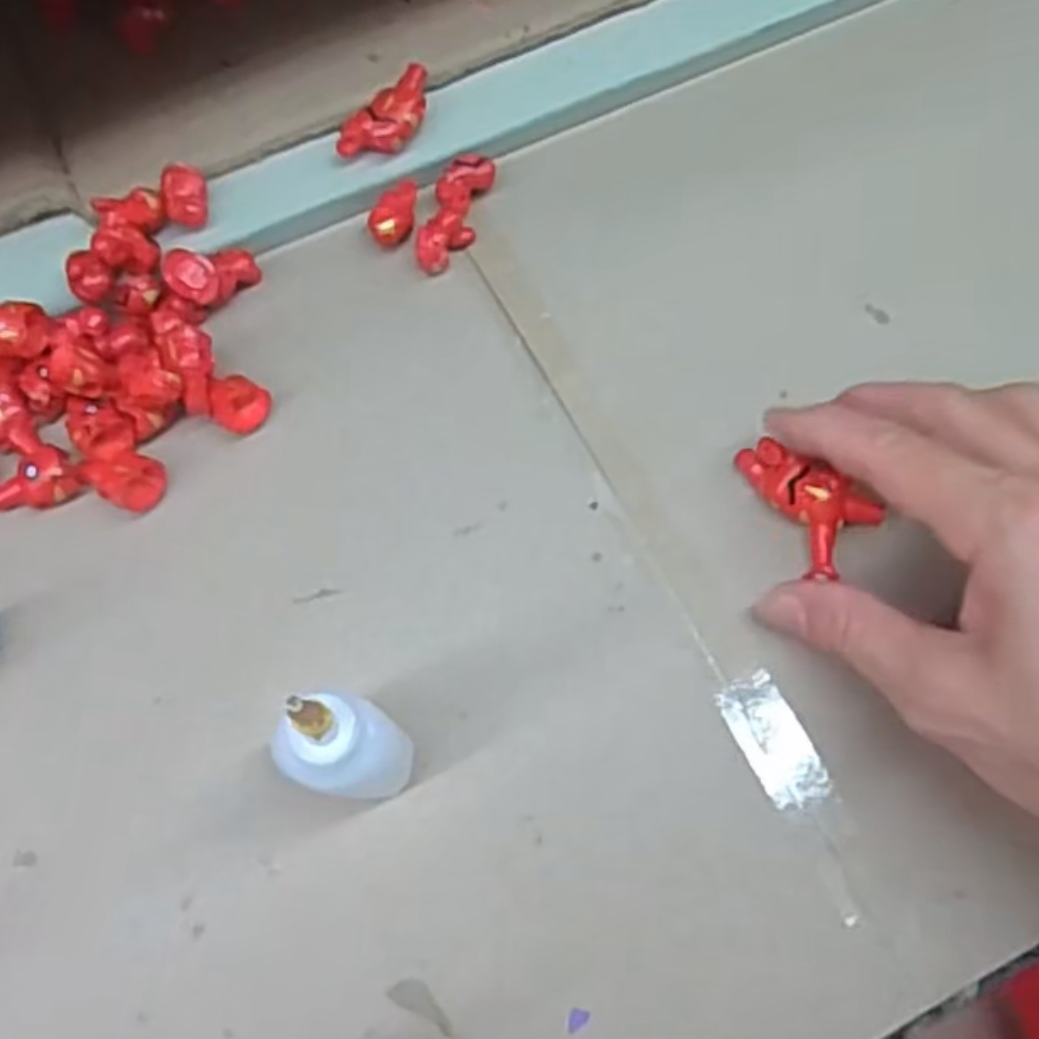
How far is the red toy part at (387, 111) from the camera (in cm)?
34.9
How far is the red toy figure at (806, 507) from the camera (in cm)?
30.7
